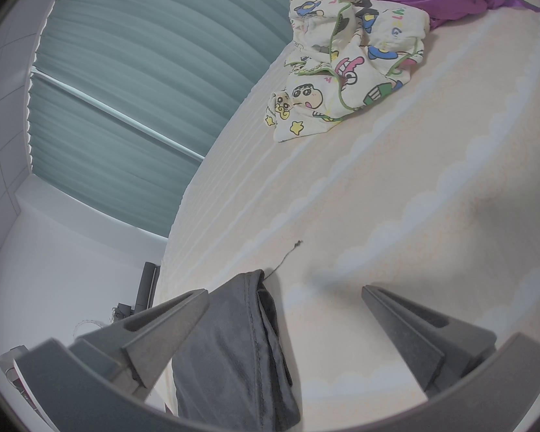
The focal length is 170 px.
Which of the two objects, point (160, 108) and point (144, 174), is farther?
point (144, 174)

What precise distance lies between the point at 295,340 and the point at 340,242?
8.6 cm

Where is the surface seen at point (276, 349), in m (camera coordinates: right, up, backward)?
(0.004, -0.108, -0.116)

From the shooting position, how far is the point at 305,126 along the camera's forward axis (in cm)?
19.5

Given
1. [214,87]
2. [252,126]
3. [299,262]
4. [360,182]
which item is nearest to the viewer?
[360,182]

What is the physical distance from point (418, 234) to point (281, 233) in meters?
0.124

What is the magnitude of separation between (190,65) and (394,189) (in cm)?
159.6

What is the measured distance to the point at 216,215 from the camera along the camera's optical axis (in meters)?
0.387

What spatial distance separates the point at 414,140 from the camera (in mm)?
91

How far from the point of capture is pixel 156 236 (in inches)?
89.67

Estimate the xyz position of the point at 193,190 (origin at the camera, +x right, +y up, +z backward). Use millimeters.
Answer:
(-471, 150, -977)

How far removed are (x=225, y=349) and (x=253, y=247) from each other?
0.389ft

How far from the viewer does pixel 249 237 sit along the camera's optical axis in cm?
22.6

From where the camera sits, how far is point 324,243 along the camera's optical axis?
0.429ft

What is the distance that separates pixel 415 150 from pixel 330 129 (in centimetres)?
10.4

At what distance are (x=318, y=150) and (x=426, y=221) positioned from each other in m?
0.133

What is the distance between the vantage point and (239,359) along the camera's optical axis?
0.418 feet

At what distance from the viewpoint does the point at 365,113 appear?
13.6 centimetres

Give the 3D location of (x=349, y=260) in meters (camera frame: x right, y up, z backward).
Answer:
(0.055, -0.032, -0.108)

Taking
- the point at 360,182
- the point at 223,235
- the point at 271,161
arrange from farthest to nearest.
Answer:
the point at 223,235 > the point at 271,161 > the point at 360,182

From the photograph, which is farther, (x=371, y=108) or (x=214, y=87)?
(x=214, y=87)

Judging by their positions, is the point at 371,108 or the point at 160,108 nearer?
the point at 371,108

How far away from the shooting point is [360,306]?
0.297 feet
